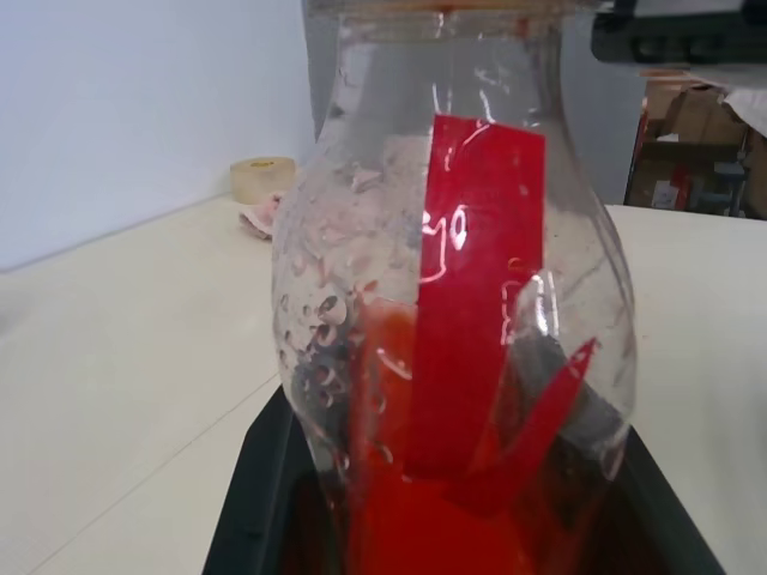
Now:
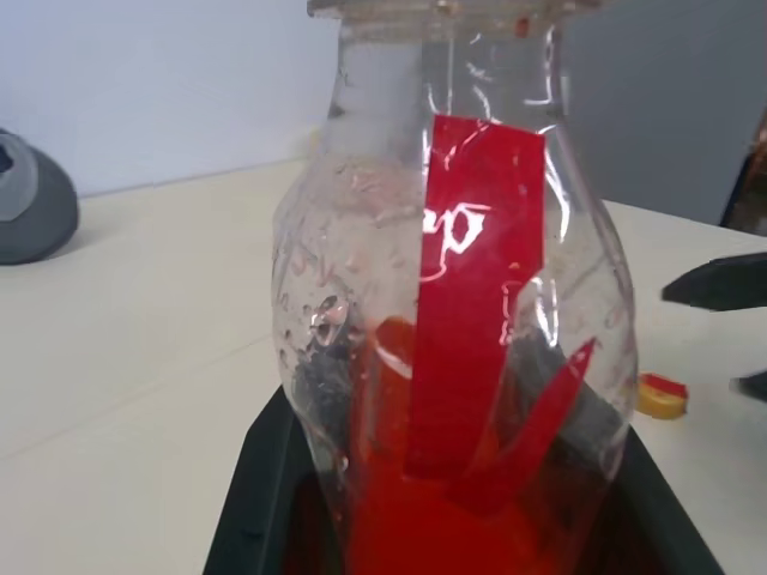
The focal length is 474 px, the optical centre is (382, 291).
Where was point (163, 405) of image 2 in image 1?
[109, 504]
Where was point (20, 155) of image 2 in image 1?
out of view
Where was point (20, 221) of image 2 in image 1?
out of view
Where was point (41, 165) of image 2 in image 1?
out of view
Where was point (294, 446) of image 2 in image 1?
on the gripper
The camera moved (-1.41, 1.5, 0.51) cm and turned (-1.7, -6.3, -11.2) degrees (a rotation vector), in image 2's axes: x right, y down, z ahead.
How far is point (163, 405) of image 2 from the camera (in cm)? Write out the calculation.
In image 1: (109, 504)
Lens distortion: small
Corrected for the turn = (109, 504) rotated by (1.7, 6.3, 11.2) degrees = (145, 428)
Disparity in y = 428 - 405 = 23 px
Pixels from centre = 428 - 291 = 137 px
Depth = (focal length * move down - pixels from centre * move ahead) / disparity = (474 * 1.5 - 137 * 0.51) / 23 = (711 - 69.87) / 23 = 641.13 / 23 = 27.9 cm
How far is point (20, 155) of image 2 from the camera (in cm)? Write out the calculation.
In image 1: out of view, so can't triangulate
Depth ≈ 39.6 cm
